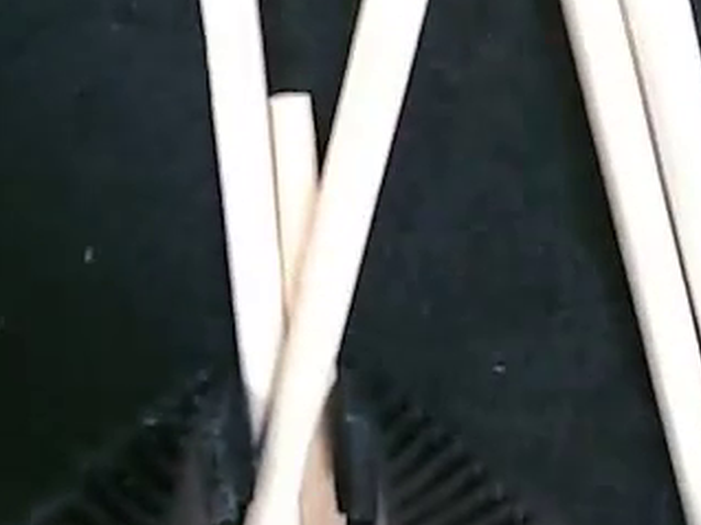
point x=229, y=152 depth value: 105 mm
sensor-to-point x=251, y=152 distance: 105 mm
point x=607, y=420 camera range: 117 mm
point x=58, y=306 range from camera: 110 mm
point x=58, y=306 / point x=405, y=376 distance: 40 mm
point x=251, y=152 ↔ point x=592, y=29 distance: 37 mm
